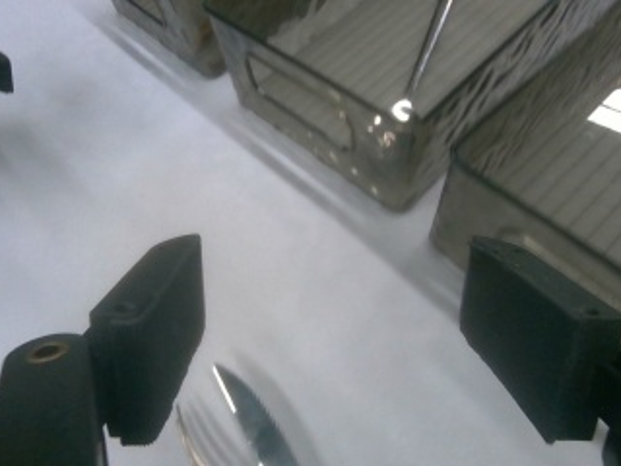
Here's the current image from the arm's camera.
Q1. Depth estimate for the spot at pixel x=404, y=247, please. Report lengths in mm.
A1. It's about 239 mm away.

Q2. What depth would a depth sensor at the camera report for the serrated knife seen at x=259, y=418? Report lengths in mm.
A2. Maybe 188 mm.

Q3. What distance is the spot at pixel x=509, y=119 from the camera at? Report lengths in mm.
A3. Somewhere near 201 mm.

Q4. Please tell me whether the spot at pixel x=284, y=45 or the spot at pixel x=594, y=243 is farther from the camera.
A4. Farther: the spot at pixel x=284, y=45

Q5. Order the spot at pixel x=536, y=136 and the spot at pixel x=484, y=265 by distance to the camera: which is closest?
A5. The spot at pixel x=484, y=265 is in front.

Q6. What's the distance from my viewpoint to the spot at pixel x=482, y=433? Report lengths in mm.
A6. The depth is 192 mm.

